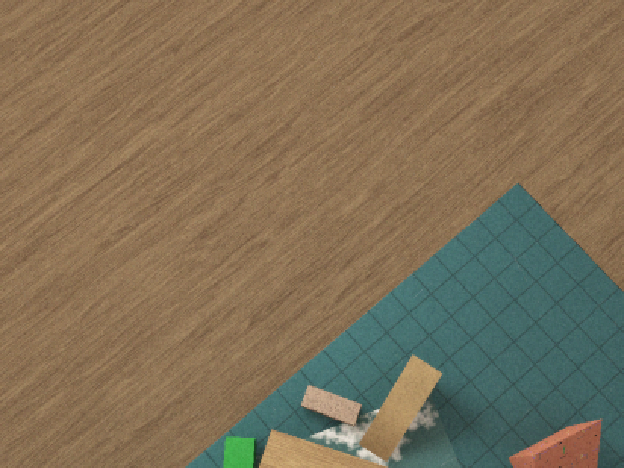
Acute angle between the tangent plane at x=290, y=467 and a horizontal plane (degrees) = 0
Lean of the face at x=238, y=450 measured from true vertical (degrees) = 90
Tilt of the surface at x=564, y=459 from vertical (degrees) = 25
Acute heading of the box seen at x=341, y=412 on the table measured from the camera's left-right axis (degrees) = 21
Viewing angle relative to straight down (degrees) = 16
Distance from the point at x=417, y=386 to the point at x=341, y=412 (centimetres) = 12
